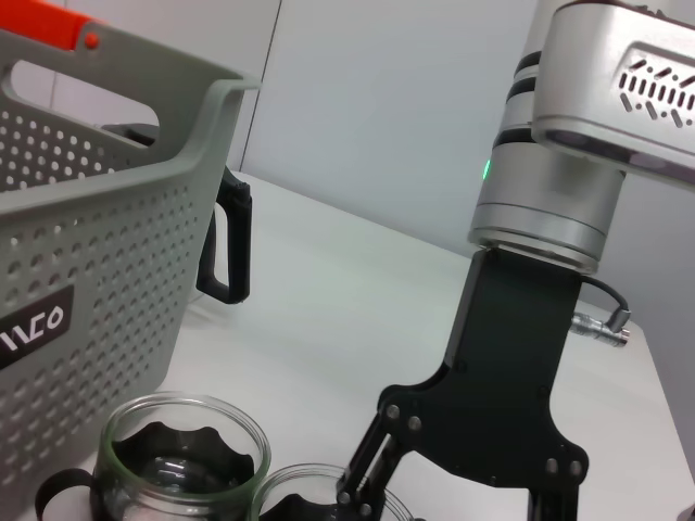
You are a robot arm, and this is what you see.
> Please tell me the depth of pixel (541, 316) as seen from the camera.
Approx. 253 mm.
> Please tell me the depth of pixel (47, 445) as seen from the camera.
Approx. 276 mm.
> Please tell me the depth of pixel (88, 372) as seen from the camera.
Approx. 287 mm.
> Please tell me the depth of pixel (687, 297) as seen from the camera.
Approx. 821 mm.
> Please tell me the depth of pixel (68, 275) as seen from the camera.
Approx. 247 mm.
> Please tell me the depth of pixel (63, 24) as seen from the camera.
Approx. 400 mm.
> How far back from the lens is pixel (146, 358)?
Approx. 341 mm.
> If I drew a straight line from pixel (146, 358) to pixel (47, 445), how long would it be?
Approx. 73 mm.
